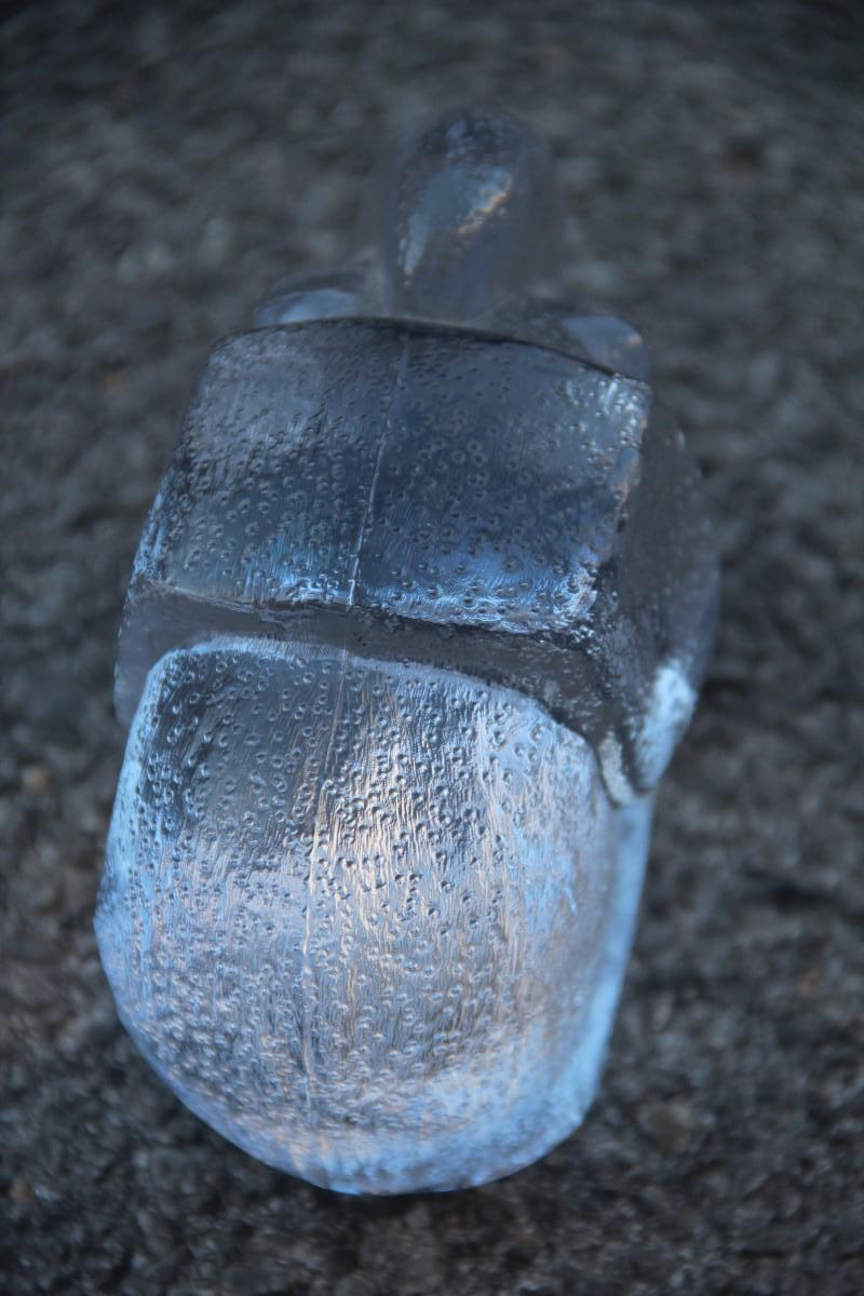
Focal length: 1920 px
camera depth of the clear glass figurine: 12.1 cm
pixel x=730, y=358 distance to camera: 18.1 cm
estimated 3D distance, pixel x=730, y=358 to the clear glass figurine seen at x=407, y=693: 7.3 cm
distance pixel x=348, y=976 to pixel x=579, y=487: 3.4 cm
pixel x=579, y=487 depth (from camera): 12.3 cm
pixel x=224, y=805 distance from lens: 12.1 cm
viewer distance to pixel x=348, y=976: 12.0 cm
